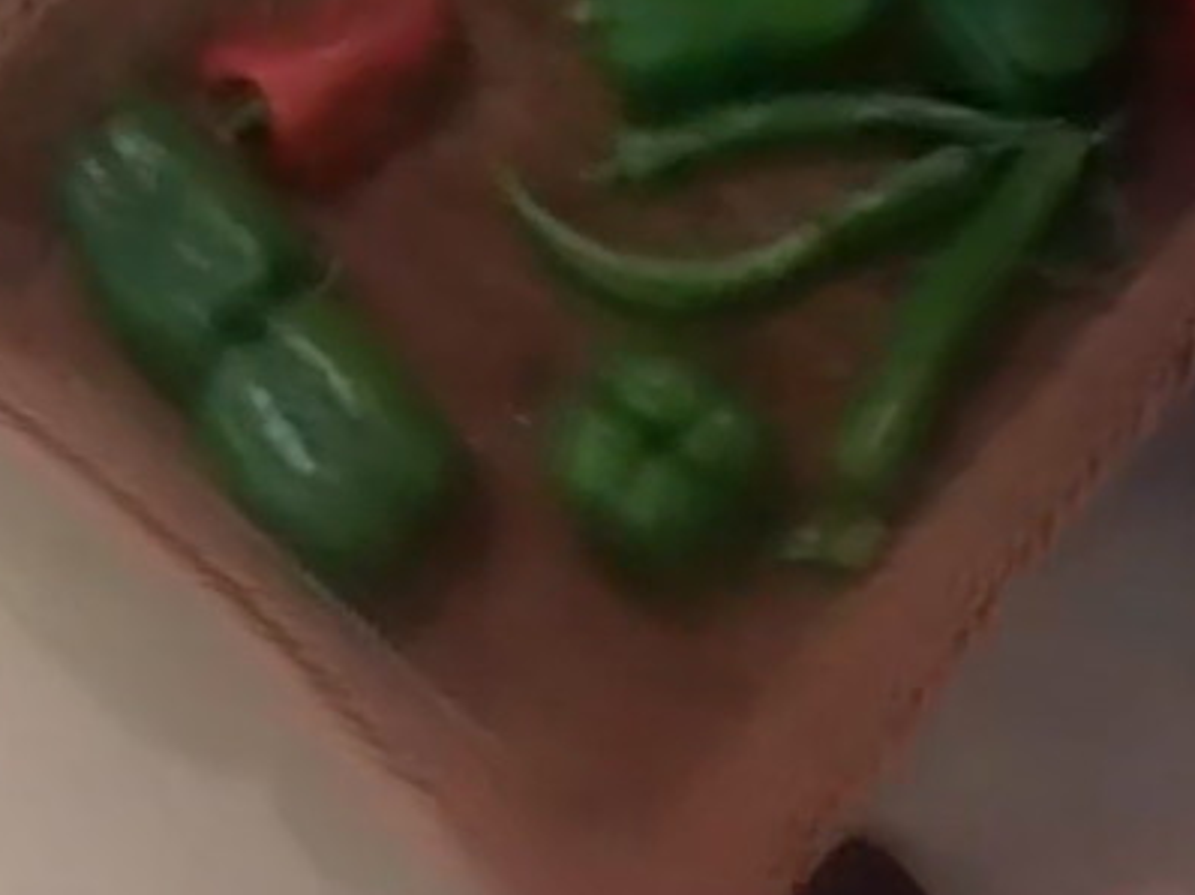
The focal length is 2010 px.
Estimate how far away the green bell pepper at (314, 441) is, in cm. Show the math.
Edges: (231, 343), (417, 570)
Actual size ≈ 10.8 cm
Size in the image = √((417 − 231)² + (570 − 343)²) = 293 px
Depth = focal length × actual size / size in the image = 2010 × 10.8 / 293 = 74.1 cm
